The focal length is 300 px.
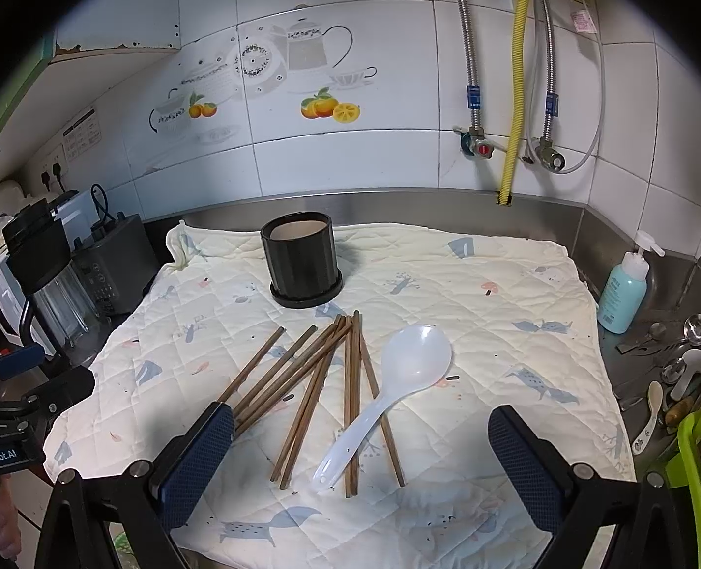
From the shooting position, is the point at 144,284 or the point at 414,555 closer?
the point at 414,555

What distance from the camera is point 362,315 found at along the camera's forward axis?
412mm

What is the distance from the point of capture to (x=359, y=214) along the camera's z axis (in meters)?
0.533

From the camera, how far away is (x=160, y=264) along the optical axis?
2.014 ft

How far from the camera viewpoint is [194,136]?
0.488 m

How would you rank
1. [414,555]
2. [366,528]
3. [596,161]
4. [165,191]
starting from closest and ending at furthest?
[414,555] < [366,528] < [596,161] < [165,191]

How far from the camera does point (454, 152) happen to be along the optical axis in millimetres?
472

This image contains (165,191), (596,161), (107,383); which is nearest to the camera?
(107,383)

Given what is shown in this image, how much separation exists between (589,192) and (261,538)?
747 millimetres

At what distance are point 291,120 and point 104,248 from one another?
408mm

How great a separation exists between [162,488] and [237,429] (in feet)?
0.817

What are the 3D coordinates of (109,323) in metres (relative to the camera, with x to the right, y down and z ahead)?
(-0.488, 0.064, 0.462)

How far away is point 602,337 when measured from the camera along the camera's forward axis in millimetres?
331

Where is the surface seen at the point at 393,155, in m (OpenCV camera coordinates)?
(0.072, -0.228, 0.491)

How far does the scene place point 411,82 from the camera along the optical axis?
1.349 feet

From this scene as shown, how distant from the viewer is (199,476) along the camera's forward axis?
0.229ft

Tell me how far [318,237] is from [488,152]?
28.8 centimetres

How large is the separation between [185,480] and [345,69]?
1.779 feet

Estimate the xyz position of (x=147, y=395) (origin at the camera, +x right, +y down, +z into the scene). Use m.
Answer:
(-0.273, 0.140, 0.314)

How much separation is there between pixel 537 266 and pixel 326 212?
15.28 inches

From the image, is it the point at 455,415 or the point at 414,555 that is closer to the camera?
the point at 414,555

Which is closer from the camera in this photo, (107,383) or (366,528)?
(366,528)

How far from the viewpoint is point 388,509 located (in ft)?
0.648
